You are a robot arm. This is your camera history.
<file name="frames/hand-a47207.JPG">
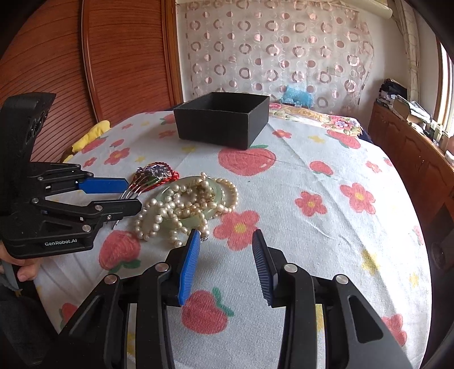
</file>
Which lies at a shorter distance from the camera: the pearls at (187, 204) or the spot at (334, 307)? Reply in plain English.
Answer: Between the pearls at (187, 204) and the spot at (334, 307), the one closer to the camera is the spot at (334, 307).
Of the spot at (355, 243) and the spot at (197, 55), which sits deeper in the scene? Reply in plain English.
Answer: Of the spot at (355, 243) and the spot at (197, 55), the one sitting further away is the spot at (197, 55).
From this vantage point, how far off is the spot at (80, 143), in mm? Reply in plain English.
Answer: The spot at (80, 143) has a depth from the camera of 488 mm.
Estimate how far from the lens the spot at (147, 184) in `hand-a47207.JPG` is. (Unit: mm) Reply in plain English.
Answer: The distance from the camera to the spot at (147, 184) in `hand-a47207.JPG` is 195 mm.
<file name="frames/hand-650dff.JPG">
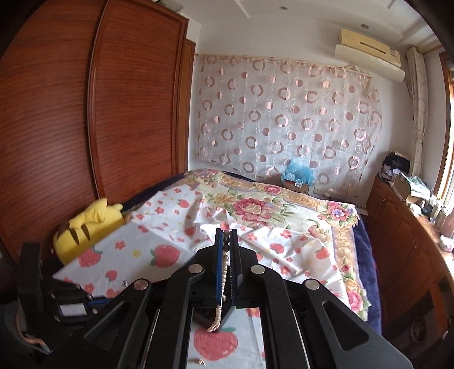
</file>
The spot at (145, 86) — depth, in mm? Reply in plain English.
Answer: From the lens, the spot at (145, 86) is about 883 mm away.
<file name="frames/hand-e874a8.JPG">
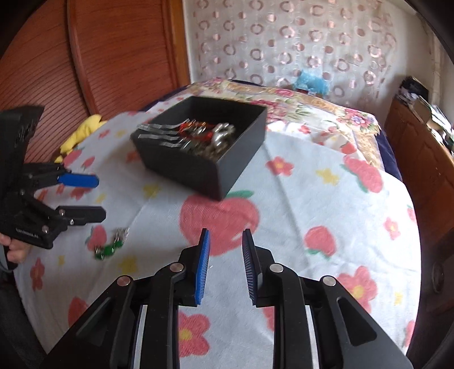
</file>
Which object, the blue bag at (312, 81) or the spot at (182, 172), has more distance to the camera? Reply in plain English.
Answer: Out of the blue bag at (312, 81) and the spot at (182, 172), the one further from the camera is the blue bag at (312, 81).
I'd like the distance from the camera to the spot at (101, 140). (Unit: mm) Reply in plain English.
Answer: The spot at (101, 140) sits 302 mm from the camera.
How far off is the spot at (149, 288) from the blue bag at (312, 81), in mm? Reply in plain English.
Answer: The 3D distance between the blue bag at (312, 81) and the spot at (149, 288) comes to 2034 mm.
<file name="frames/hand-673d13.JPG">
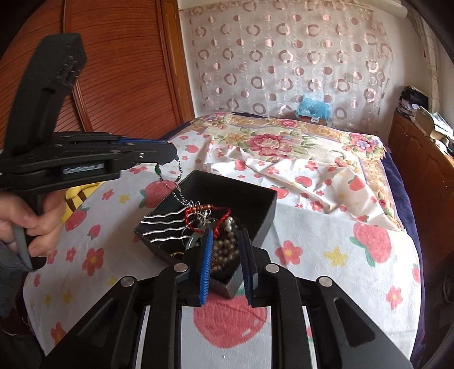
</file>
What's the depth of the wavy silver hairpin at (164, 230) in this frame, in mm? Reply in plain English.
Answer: The camera's distance to the wavy silver hairpin at (164, 230) comes out to 205 mm.
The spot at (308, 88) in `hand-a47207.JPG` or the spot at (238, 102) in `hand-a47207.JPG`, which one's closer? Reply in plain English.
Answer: Depth-wise, of the spot at (238, 102) in `hand-a47207.JPG` and the spot at (308, 88) in `hand-a47207.JPG`, the nearer is the spot at (238, 102) in `hand-a47207.JPG`.
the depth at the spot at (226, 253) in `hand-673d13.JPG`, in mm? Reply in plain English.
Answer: Seen from the camera, the spot at (226, 253) in `hand-673d13.JPG` lies at a depth of 180 mm.
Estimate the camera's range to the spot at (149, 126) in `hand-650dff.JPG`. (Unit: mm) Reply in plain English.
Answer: The spot at (149, 126) in `hand-650dff.JPG` sits 1041 mm from the camera.
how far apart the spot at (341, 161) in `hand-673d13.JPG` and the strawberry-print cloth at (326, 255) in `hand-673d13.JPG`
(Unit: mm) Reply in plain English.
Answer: The spot at (341, 161) in `hand-673d13.JPG` and the strawberry-print cloth at (326, 255) in `hand-673d13.JPG` sit about 819 mm from each other.
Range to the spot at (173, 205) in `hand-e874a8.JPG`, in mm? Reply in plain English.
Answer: The camera sees the spot at (173, 205) in `hand-e874a8.JPG` at a depth of 183 mm.
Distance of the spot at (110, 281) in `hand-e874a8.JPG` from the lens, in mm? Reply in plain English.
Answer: In camera coordinates, the spot at (110, 281) in `hand-e874a8.JPG` has a depth of 126 mm.
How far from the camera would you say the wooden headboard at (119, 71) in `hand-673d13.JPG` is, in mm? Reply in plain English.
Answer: The estimated depth of the wooden headboard at (119, 71) in `hand-673d13.JPG` from the camera is 667 mm.
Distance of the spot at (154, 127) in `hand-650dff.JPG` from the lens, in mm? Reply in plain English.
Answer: The distance from the camera to the spot at (154, 127) in `hand-650dff.JPG` is 1087 mm.
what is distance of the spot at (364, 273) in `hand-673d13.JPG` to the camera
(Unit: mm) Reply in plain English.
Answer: The camera's distance to the spot at (364, 273) in `hand-673d13.JPG` comes out to 151 mm.
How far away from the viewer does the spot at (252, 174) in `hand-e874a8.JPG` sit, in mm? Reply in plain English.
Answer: The camera's distance to the spot at (252, 174) in `hand-e874a8.JPG` comes out to 206 mm.
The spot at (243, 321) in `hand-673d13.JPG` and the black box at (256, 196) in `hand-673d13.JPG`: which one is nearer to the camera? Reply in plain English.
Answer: Depth-wise, of the spot at (243, 321) in `hand-673d13.JPG` and the black box at (256, 196) in `hand-673d13.JPG`, the nearer is the spot at (243, 321) in `hand-673d13.JPG`.
